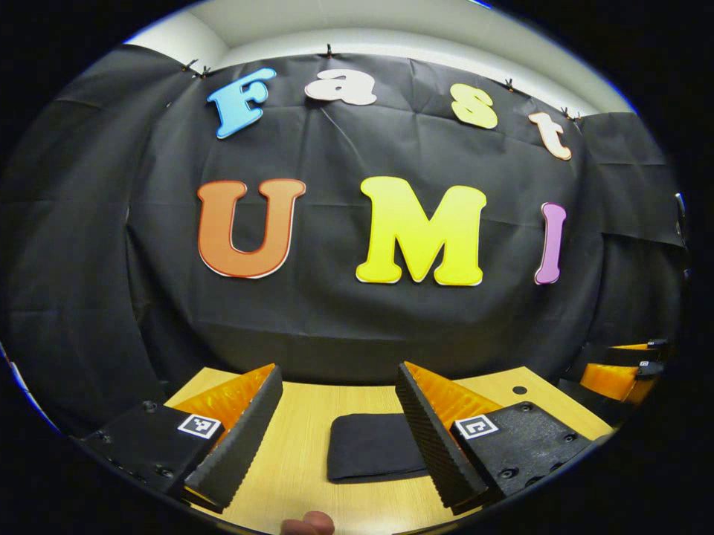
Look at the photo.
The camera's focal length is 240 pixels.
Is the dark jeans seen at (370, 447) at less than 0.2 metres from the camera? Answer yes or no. No.
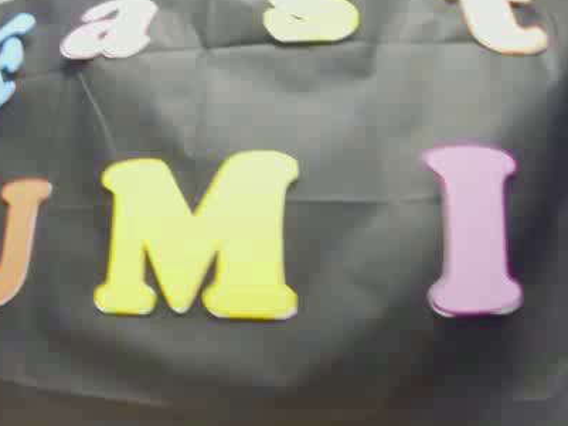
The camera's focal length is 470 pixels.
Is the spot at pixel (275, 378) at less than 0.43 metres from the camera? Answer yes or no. No.
